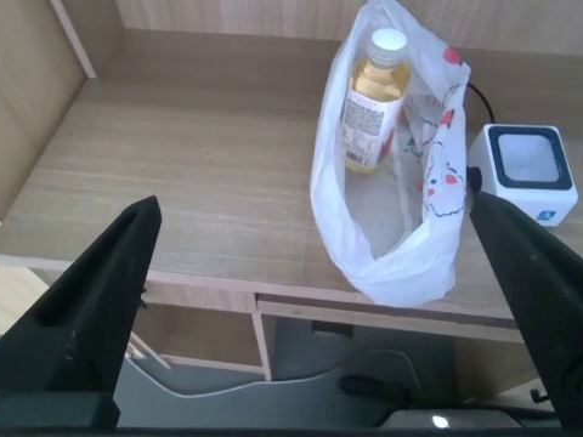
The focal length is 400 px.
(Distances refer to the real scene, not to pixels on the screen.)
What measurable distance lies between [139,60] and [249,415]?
808mm

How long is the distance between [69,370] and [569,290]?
104mm

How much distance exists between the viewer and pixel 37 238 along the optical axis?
1.487ft

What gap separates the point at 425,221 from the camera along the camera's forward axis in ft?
1.196

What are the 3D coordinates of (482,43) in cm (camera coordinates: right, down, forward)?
(30.7, -28.3, 66.8)

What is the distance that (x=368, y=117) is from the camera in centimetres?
44.8

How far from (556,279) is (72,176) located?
1.772 ft

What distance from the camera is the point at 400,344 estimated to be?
1.067 meters

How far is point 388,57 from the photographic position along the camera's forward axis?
0.402m

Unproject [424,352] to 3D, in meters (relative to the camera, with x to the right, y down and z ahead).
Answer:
(0.342, 0.350, 1.055)

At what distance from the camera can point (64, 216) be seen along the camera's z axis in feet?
1.547

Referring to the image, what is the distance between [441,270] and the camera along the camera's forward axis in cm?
37.9

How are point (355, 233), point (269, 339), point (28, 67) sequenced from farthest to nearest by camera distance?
point (269, 339) → point (28, 67) → point (355, 233)

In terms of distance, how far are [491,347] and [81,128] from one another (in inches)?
34.50

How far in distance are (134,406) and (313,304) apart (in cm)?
70.2

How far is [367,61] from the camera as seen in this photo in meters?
0.420

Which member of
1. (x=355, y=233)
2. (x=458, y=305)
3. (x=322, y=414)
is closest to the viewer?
(x=355, y=233)

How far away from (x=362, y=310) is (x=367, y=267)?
0.176 m

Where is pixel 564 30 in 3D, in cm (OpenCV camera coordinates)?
(42.0, -29.0, 64.5)

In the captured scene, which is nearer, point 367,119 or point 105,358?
point 105,358

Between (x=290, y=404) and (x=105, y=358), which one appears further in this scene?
(x=290, y=404)

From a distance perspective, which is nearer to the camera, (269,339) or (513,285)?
(513,285)

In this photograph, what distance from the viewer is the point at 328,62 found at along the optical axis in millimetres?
648
